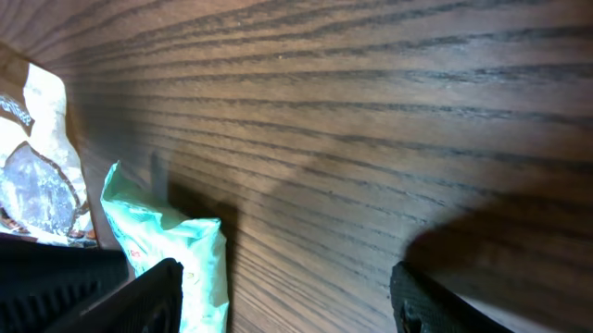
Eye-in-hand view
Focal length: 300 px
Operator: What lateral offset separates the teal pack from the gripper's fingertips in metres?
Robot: left: 0.043 meters
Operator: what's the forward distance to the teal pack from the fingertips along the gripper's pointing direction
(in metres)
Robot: 0.034 meters
